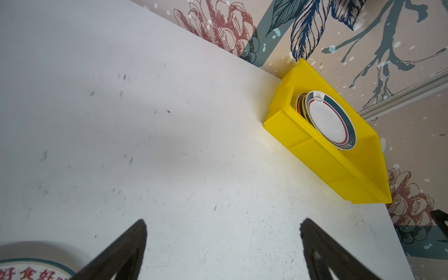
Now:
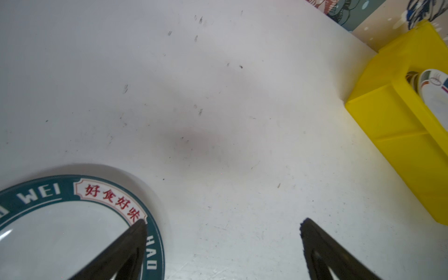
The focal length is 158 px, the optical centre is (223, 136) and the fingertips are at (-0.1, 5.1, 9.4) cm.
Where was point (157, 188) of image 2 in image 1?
[88, 247]
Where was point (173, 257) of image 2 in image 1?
out of view
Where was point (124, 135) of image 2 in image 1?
[45, 203]
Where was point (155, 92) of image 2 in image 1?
[79, 152]
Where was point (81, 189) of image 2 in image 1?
out of view
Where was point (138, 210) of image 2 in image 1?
[65, 278]
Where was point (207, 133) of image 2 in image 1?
[140, 179]
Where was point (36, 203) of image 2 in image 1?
out of view
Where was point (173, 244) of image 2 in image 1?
out of view
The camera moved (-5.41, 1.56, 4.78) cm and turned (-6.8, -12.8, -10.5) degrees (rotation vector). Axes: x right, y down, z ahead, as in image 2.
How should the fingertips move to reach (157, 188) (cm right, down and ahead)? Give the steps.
In image 1: (88, 247)
Lens distortion: small
With the camera's turn undone = (88, 247) rotated by (6.8, 12.8, 10.5) degrees = (133, 190)
Disparity in x = 133 − 157 = -24 px
Pixels from centre = 133 − 223 = -90 px
Depth = (focal length × move right − pixels from centre × move ahead) ÷ disparity = (158 × (-5.41) − (-90) × 4.78) ÷ (-24) = (-854.78 − (-430.2)) ÷ (-24) = -424.58 ÷ (-24) = 17.7 cm
Right of the camera ≈ -7.3 cm
Down from the camera ≈ 5.4 cm
From the fingertips = (right, down, depth) − fingertips = (-7.3, 5.4, 17.7) − (-0.1, 5.1, 9.4) = (-7.2, 0.3, 8.3) cm
Between the fingers? no
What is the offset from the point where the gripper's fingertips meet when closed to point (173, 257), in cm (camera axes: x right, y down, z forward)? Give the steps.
In image 1: out of view, so can't triangulate
Depth ≈ 17.4 cm
Right of the camera ≈ -5.4 cm
Down from the camera ≈ 12.5 cm
From the fingertips = (right, down, depth) − fingertips = (-5.4, 12.5, 17.4) − (-0.1, 5.1, 9.4) = (-5.3, 7.4, 8.0) cm
Between the fingers? no
